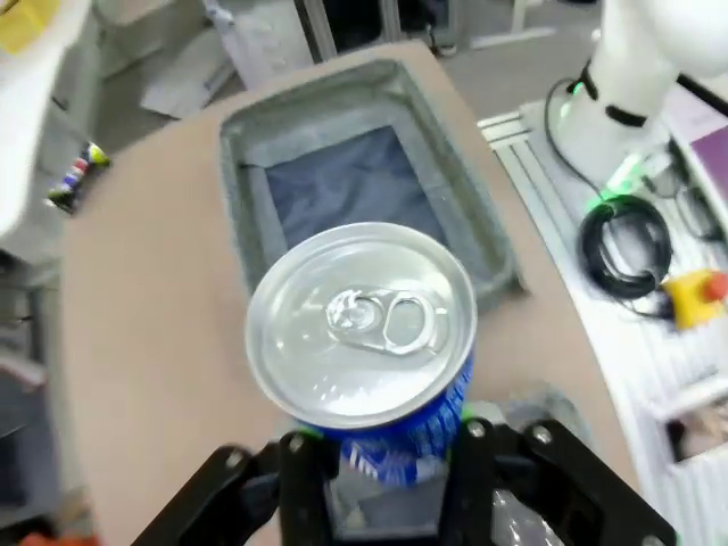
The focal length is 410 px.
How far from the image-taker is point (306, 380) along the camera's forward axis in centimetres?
9.9

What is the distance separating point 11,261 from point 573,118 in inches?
94.82

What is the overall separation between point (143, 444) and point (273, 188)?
0.329m

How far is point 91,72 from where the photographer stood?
1818mm

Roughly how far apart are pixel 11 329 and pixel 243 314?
1748 millimetres

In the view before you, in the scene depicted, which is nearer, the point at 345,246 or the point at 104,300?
the point at 345,246

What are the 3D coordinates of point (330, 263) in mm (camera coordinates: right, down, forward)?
(-10, -5, 114)

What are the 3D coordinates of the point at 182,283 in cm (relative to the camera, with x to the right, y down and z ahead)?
(-21.1, 0.5, 44.5)

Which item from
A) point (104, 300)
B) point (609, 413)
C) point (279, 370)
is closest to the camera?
point (279, 370)

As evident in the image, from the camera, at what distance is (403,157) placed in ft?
1.484

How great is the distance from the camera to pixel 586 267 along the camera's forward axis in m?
0.524

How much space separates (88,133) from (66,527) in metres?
1.975

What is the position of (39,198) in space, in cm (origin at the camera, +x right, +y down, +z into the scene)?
(-135.3, -33.7, 130.8)

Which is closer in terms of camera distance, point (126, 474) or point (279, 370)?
point (279, 370)

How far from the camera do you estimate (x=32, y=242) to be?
54.11 inches

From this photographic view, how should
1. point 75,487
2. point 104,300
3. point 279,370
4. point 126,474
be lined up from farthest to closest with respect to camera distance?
1. point 75,487
2. point 104,300
3. point 126,474
4. point 279,370

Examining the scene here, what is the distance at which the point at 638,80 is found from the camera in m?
0.363

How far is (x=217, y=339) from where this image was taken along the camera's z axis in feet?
1.371

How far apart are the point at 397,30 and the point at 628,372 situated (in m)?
1.489

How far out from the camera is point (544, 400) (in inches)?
11.15

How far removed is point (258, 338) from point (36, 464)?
6.739 ft

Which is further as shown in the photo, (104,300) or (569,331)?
(104,300)

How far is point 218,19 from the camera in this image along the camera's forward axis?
123.0cm
